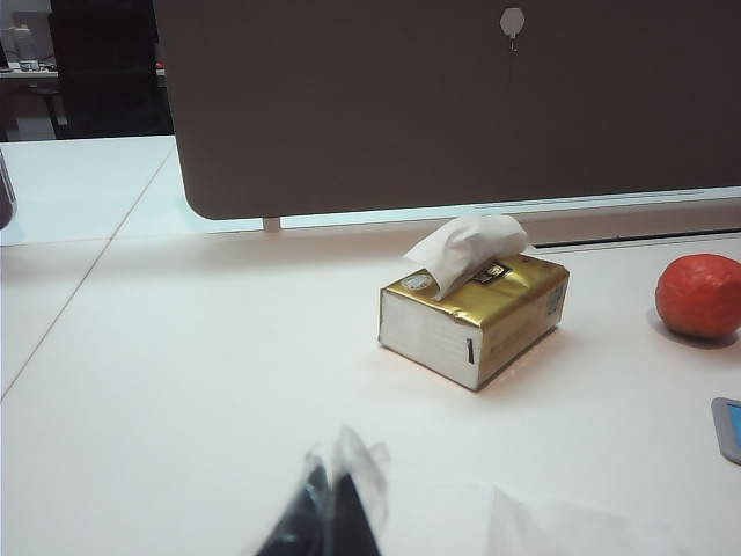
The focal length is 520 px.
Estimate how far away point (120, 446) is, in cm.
34.0
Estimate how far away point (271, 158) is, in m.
0.645
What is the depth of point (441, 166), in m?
0.693
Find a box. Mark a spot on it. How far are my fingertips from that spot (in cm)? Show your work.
Where the fingertips would meet: pixel (328, 490), depth ≈ 9.5 cm
Box: pixel (488, 324), depth ≈ 36.8 cm
Ahead = object depth - fingertip depth = 36.8 - 9.5 = 27.3 cm
Right of the fingertips ≈ 8.5 cm
Down from the fingertips ≈ -0.6 cm
Total distance = √(ahead² + right² + down²) = √(27.3² + 8.5² + (-0.6)²) = 28.6 cm
